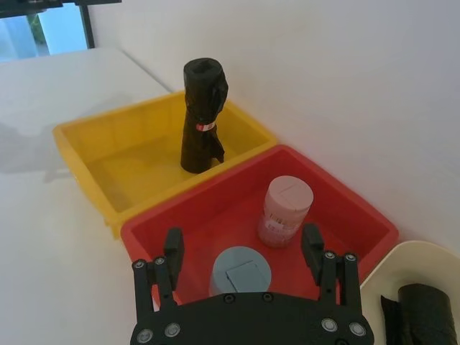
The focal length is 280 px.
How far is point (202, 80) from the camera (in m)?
0.302
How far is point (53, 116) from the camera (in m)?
0.464
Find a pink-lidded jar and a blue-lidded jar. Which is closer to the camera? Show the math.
Pink-lidded jar: at (285, 210), depth: about 29.0 cm
Blue-lidded jar: at (240, 270), depth: about 23.0 cm
Comparison: 23.0 < 29.0
Closer: blue-lidded jar
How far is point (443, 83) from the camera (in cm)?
23.9
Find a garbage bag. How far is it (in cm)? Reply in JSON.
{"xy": [422, 314], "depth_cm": 27.0}
